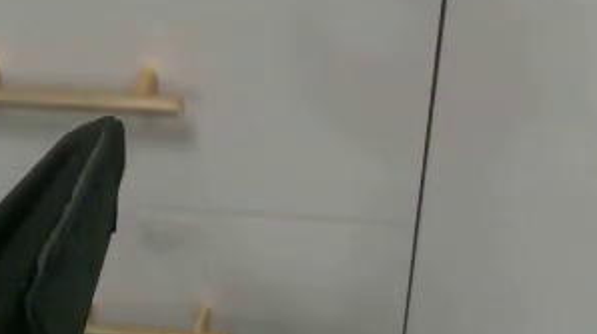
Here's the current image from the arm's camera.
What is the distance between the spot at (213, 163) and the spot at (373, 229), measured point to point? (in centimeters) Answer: 10.4 cm
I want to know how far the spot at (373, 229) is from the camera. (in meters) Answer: 0.391 m
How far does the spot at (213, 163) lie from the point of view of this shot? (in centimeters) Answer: 36.8 cm
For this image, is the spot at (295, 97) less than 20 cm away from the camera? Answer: no
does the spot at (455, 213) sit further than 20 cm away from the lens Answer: yes
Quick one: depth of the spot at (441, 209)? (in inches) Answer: 14.6 in
